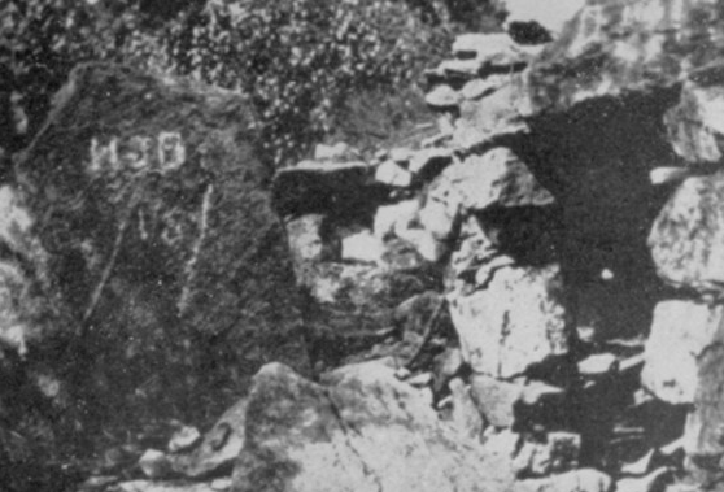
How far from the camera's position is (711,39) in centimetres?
289

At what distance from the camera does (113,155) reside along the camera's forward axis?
3.16 m

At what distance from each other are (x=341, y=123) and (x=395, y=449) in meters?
7.65

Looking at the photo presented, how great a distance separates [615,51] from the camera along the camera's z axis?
3.11 meters

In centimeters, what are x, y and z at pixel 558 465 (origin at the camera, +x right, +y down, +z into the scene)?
(69, 77, 332)

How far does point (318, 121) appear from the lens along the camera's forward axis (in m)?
10.1

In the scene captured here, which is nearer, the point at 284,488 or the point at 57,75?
the point at 284,488

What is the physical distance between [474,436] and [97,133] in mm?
1701

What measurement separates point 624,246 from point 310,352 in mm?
1187

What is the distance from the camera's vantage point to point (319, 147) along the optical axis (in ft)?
16.2

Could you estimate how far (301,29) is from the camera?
1055 cm

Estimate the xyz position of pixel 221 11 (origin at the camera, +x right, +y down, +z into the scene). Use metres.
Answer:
(-1.67, -2.79, 10.98)

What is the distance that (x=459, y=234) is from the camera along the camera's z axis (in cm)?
359

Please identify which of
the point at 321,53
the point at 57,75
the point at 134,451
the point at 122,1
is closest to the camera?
the point at 134,451

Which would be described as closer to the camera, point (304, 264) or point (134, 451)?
point (134, 451)

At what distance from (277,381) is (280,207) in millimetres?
1431

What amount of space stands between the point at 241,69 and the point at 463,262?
7.57 m

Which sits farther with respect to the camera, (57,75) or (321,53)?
(321,53)

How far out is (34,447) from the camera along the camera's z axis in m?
3.07

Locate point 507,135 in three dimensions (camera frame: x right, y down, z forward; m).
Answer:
(0.54, -0.41, 3.46)

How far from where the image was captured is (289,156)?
10.1 meters

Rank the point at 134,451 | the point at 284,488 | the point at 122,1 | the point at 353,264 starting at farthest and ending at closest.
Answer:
the point at 122,1 → the point at 353,264 → the point at 134,451 → the point at 284,488

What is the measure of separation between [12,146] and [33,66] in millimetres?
4578
